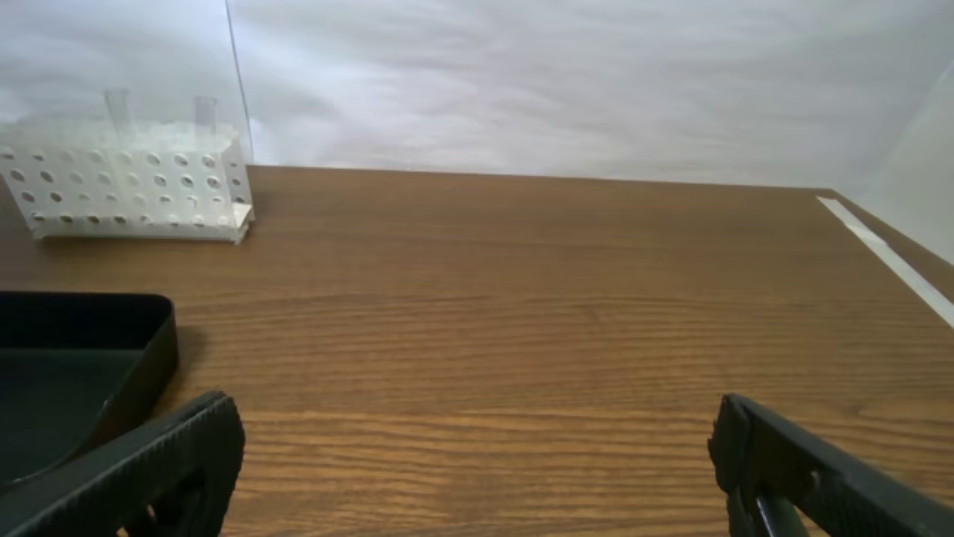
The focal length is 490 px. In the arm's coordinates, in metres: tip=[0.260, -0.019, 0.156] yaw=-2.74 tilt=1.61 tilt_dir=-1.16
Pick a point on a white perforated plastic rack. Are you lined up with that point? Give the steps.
White perforated plastic rack: pixel (117, 178)
Spot straight below the gripper: below the image
Offset right in the image ≈ -0.317 m
Offset up in the image ≈ 0.295 m
Image right, in the arm's axes = (cos(yaw), sin(yaw)) = (cos(-2.74), sin(-2.74)) = (-0.920, -0.391)
Image up, in the arm's axes = (-sin(yaw), cos(yaw)) = (0.391, -0.920)
Move = offset right × image right + offset up × image up = -0.317 × (-0.920, -0.391) + 0.295 × (0.391, -0.920) = (0.407, -0.147) m
Target = tip + move = (0.260, -0.019) + (0.407, -0.147) = (0.667, -0.166) m
Distance to move = √(0.407² + (-0.147)²) = 0.433 m
Lined up (within 0.02 m)? 0.433 ≥ 0.02, so no
